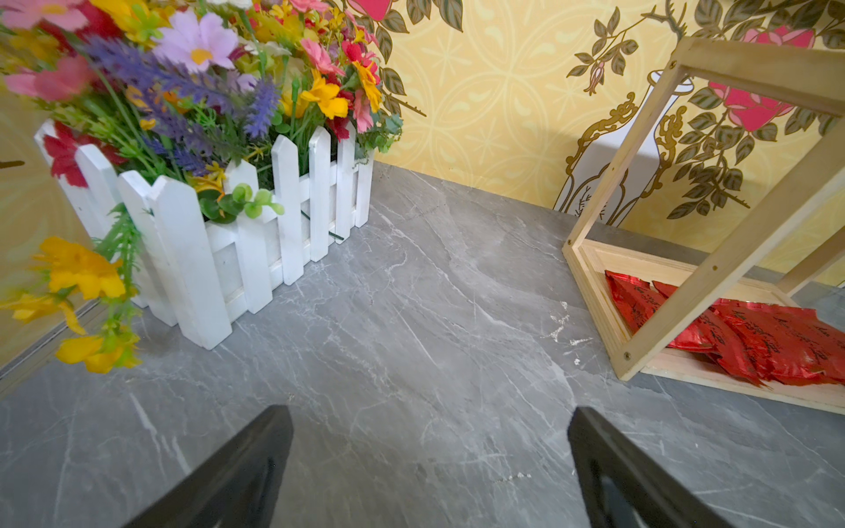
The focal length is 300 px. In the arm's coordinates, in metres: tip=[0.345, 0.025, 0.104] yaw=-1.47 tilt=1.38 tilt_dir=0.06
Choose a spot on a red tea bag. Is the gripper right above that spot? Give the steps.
Red tea bag: pixel (732, 358)
Where the gripper would land: (384, 519)
Gap right in the picture ≈ 0.281 m
Gap up in the picture ≈ 0.102 m
Picture right, in the arm's axes = (cos(yaw), sin(yaw)) = (cos(-1.47), sin(-1.47)) = (0.101, -0.995)
Picture up, in the arm's axes = (-sin(yaw), cos(yaw)) = (0.995, 0.101)
Move = gap right × picture right + gap up × picture up = 0.281 × (0.101, -0.995) + 0.102 × (0.995, 0.101) = (0.130, -0.269) m
Goal = tip + move = (0.345, 0.025) + (0.130, -0.269) = (0.475, -0.244) m
Length of the move = √(0.130² + (-0.269)²) = 0.299 m
Lined up (within 0.02 m)? 0.299 ≥ 0.02, so no
